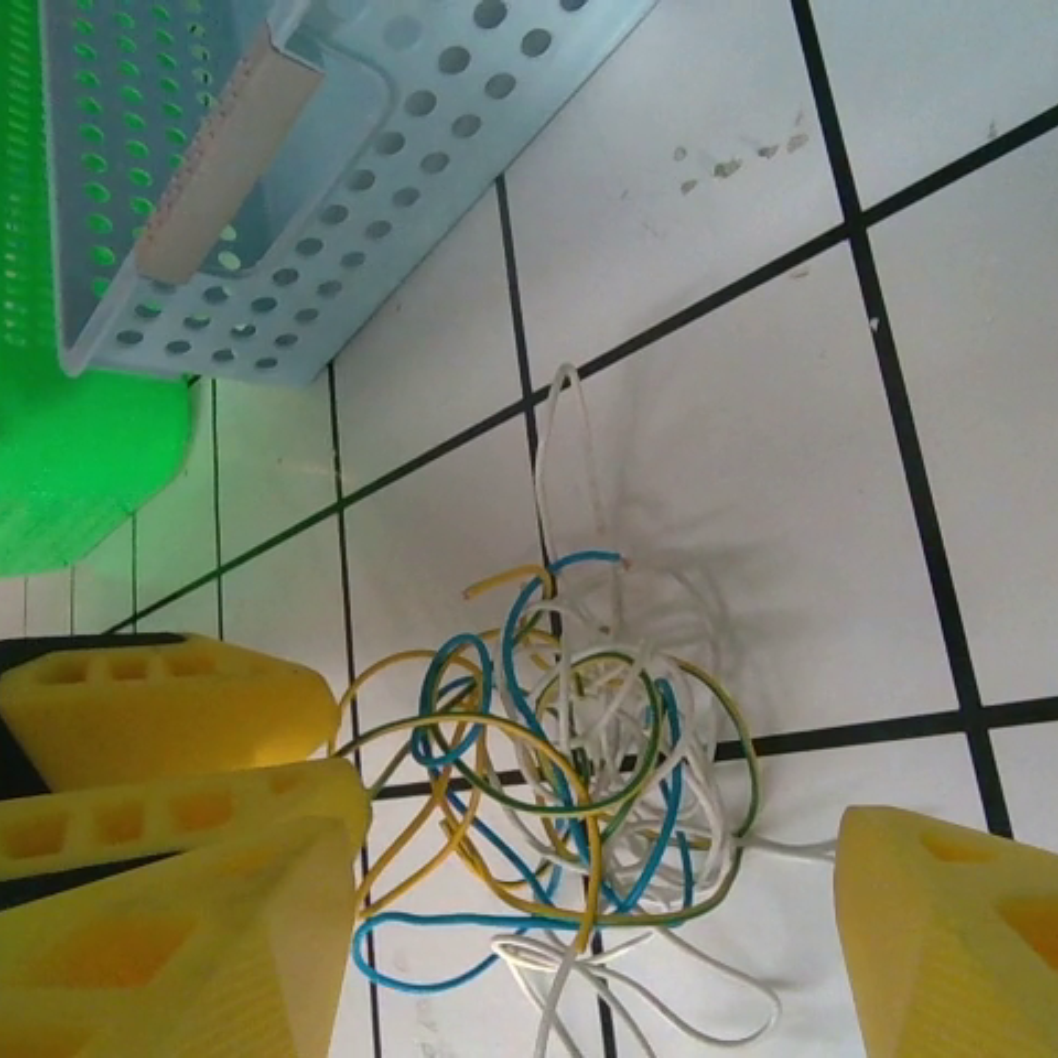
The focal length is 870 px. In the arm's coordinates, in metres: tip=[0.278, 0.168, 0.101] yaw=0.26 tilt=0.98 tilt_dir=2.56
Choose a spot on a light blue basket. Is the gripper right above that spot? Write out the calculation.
Light blue basket: pixel (435, 89)
Where the gripper would land: (942, 794)
Offset right in the image ≈ -0.092 m
Offset up in the image ≈ 0.172 m
Image right, in the arm's axes = (cos(yaw), sin(yaw)) = (cos(0.26), sin(0.26)) = (0.966, 0.257)
Image up, in the arm's axes = (-sin(yaw), cos(yaw)) = (-0.257, 0.966)
Move = offset right × image right + offset up × image up = -0.092 × (0.966, 0.257) + 0.172 × (-0.257, 0.966) = (-0.133, 0.143) m
Target = tip + move = (0.278, 0.168) + (-0.133, 0.143) = (0.145, 0.311) m
Length of the move = √((-0.133)² + 0.143²) = 0.195 m
Lined up (within 0.02 m)? 0.195 ≥ 0.02, so no
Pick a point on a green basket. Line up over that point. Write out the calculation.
Green basket: pixel (5, 463)
Where the gripper would land: (942, 794)
Offset right in the image ≈ -0.311 m
Offset up in the image ≈ 0.114 m
Image right, in the arm's axes = (cos(yaw), sin(yaw)) = (cos(0.26), sin(0.26)) = (0.966, 0.257)
Image up, in the arm's axes = (-sin(yaw), cos(yaw)) = (-0.257, 0.966)
Move = offset right × image right + offset up × image up = -0.311 × (0.966, 0.257) + 0.114 × (-0.257, 0.966) = (-0.330, 0.030) m
Target = tip + move = (0.278, 0.168) + (-0.330, 0.030) = (-0.052, 0.198) m
Length of the move = √((-0.330)² + 0.030²) = 0.331 m
Already lined up (within 0.02 m)? 0.331 ≥ 0.02, so no
